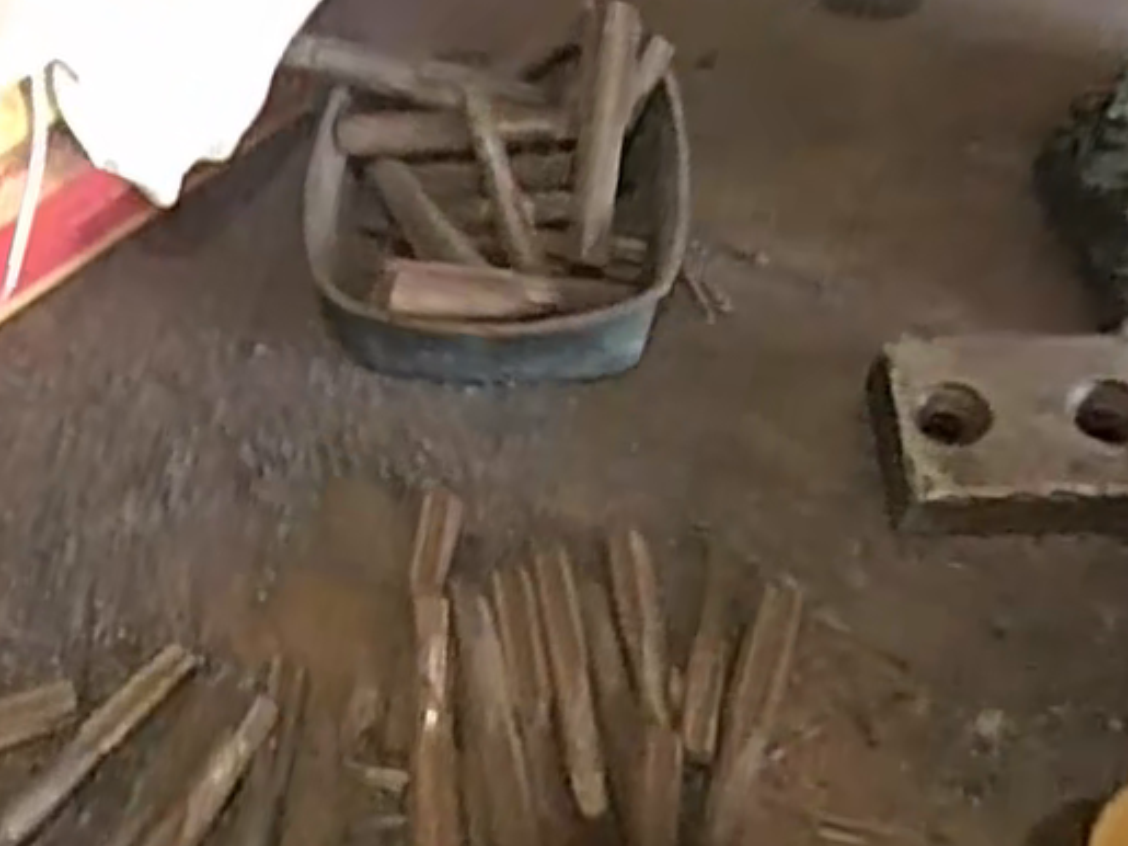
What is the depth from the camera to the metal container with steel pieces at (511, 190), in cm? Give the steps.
Edge pixels: (303, 198), (692, 198)
Physical size across the line of sight ~ 16.2 cm
Size in the image = 692 - 303 = 389 px
Focal length ~ 1460 px
Distance from the camera = focal length * physical size / size in the image = 1460 * 16.2 / 389 = 60.8 cm
